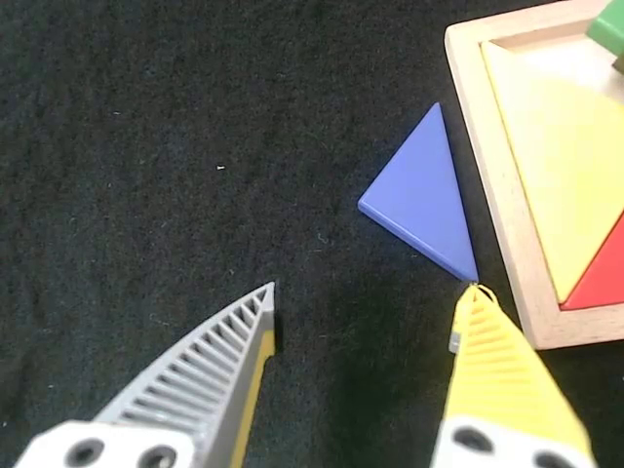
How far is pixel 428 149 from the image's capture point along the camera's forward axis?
0.156 m

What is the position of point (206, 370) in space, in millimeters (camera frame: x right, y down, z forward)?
(-21, 31, 97)

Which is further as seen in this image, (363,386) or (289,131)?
(289,131)

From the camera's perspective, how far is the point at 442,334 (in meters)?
0.142

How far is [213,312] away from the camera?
0.509 ft

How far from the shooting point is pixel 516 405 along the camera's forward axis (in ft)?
0.284

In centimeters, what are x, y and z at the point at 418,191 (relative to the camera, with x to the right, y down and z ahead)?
(4.0, -1.3, 15.2)

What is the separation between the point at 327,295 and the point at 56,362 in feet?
0.328

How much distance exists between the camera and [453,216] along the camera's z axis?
0.147 metres

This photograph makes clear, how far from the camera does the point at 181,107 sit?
18.1 cm

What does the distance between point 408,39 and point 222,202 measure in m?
0.096

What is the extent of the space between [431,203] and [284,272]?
0.183 feet

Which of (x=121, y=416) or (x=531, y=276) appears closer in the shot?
(x=121, y=416)

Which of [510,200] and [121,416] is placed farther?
[510,200]

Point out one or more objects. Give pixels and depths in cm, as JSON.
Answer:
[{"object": "blue-purple triangle", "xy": [419, 195], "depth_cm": 15.1}, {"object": "yellow triangle", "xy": [565, 146], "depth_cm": 14.8}, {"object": "square wooden tray", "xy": [487, 146], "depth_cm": 15.1}]

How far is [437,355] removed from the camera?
14.0 cm

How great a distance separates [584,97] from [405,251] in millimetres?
81

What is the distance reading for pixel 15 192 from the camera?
0.597 feet
